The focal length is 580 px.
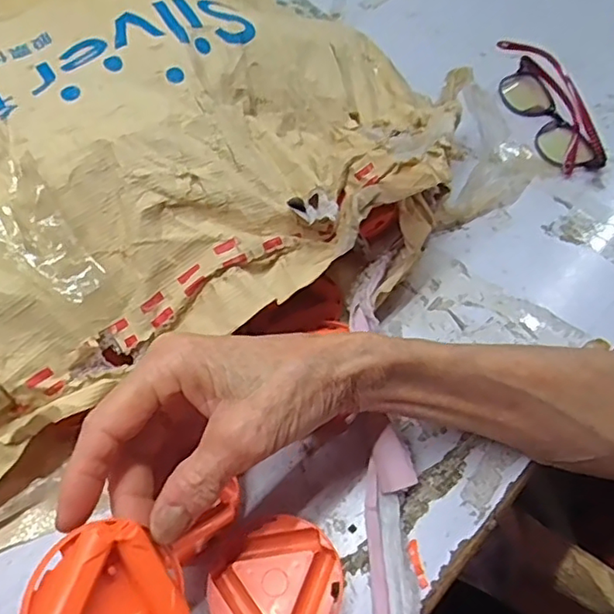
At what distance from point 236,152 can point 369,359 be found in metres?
0.145

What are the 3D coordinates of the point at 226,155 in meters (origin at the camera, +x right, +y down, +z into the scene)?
(-0.044, -0.083, 0.326)

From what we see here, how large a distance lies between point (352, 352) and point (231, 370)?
0.180ft

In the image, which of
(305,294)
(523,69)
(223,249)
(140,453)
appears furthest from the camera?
(523,69)

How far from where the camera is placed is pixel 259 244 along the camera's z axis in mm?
313

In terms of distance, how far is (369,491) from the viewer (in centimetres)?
30.6

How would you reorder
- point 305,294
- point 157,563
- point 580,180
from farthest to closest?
point 580,180 > point 305,294 > point 157,563

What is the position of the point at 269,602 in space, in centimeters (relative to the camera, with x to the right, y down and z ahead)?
(-1.8, 14.0, 26.9)

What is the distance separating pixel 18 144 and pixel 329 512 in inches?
9.63

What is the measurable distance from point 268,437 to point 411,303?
0.181 metres

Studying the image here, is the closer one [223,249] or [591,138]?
[223,249]

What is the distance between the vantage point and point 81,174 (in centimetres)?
29.5

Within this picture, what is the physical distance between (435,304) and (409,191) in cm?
9.0

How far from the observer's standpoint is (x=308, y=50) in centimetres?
38.6

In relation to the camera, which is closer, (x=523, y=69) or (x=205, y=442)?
(x=205, y=442)

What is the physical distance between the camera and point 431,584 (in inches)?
11.09

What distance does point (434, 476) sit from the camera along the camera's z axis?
1.030ft

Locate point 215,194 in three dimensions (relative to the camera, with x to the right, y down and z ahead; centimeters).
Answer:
(-4.9, -5.9, 31.4)

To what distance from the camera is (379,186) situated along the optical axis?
340 millimetres

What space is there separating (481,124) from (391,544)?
0.326 metres

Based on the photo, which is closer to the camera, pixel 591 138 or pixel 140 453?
pixel 140 453

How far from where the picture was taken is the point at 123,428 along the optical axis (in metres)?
0.238

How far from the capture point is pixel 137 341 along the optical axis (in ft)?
1.001
